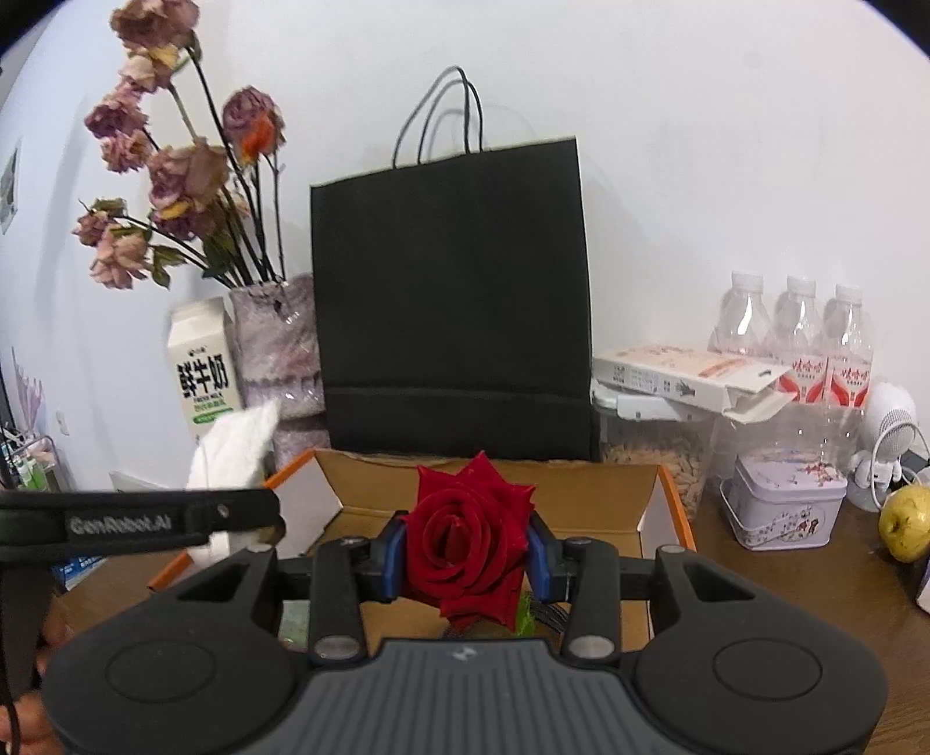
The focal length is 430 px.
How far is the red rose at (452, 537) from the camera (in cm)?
12.2
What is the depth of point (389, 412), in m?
0.389
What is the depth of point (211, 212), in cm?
31.3
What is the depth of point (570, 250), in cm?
28.5
